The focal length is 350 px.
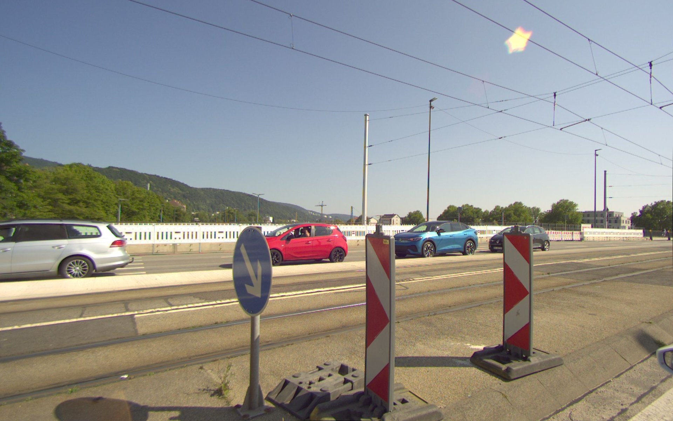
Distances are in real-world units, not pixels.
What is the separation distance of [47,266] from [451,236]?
46.4 feet

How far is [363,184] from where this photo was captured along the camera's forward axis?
27.1 meters

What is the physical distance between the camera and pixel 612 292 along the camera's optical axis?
6.47m

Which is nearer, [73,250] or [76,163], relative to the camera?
[73,250]

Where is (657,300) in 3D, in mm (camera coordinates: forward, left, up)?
(5770, -5327, -1400)

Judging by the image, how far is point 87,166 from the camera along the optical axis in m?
55.4

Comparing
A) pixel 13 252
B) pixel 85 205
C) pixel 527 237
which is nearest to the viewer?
pixel 527 237

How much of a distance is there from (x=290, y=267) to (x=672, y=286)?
853cm

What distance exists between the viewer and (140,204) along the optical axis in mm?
65812

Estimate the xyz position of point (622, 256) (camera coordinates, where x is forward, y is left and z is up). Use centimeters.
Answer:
(1315, -1080, -160)

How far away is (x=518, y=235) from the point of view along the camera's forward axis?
319 cm

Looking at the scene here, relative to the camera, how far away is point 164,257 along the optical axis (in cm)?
1419

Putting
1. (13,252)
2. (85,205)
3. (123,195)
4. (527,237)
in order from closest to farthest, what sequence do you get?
(527,237) < (13,252) < (85,205) < (123,195)

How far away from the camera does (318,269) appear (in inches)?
370

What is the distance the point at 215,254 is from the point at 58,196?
39.3m

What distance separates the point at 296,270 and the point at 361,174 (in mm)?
18776

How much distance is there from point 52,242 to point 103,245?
992 millimetres

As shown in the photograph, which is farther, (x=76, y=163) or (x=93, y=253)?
(x=76, y=163)

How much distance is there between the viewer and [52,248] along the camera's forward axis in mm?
8127

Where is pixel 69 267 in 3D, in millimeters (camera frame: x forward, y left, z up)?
(8300, 6486, -1250)

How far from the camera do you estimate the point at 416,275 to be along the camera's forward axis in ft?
27.5

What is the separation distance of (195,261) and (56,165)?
4831 centimetres

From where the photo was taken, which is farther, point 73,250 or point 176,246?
point 176,246
